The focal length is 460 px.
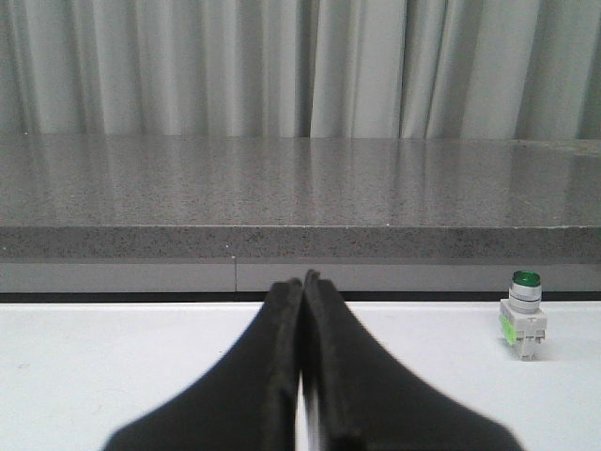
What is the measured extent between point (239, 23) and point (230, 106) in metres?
0.181

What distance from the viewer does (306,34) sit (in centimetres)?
105.0

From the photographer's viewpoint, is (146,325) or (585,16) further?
(585,16)

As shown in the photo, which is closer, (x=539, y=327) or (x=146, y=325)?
(x=539, y=327)

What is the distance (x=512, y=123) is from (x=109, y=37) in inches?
38.10

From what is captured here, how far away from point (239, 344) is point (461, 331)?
0.456 m

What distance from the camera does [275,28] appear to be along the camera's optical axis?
1.046 meters

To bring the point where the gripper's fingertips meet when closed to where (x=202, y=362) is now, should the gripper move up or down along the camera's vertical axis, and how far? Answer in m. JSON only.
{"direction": "down", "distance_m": 0.111}

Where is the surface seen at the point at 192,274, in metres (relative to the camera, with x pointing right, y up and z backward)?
(-0.124, -0.077, -0.526)

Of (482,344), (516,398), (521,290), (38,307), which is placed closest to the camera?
(516,398)

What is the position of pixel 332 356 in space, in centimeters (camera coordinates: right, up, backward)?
(0.5, -2.5, -7.7)

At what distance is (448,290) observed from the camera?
541 millimetres

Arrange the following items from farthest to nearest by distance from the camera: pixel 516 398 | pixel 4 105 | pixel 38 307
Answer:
pixel 4 105 > pixel 38 307 > pixel 516 398

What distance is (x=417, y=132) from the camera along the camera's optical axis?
3.684ft

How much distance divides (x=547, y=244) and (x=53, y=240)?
0.537 meters

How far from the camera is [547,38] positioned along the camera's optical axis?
1.119m

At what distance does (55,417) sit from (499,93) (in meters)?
1.119

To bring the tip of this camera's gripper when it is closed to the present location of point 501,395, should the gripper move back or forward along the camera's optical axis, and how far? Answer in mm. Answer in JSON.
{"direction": "forward", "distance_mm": 281}

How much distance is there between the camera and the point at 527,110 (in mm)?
1173

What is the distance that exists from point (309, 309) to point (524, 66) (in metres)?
1.194

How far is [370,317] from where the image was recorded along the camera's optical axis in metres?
0.511

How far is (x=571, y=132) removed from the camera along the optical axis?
1.178 m

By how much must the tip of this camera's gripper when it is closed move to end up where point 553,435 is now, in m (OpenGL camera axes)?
(0.193, -0.142, -0.240)

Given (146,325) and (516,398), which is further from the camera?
(146,325)

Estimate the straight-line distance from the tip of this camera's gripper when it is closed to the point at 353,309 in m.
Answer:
0.422

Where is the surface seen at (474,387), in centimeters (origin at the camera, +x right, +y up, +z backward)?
(15.1, -15.7, -40.6)

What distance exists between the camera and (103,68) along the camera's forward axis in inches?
40.80
